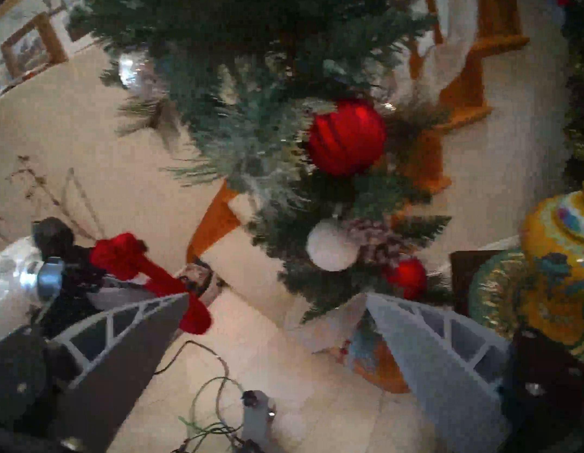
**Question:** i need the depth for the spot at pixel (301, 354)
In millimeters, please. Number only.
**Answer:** 1132

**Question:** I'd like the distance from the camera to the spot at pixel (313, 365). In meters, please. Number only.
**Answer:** 1.077

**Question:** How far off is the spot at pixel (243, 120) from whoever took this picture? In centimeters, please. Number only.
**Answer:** 22.0

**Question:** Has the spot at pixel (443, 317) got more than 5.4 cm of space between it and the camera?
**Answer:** Yes.

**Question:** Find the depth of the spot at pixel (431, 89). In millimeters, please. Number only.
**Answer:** 285

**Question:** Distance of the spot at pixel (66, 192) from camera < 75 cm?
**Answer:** No.

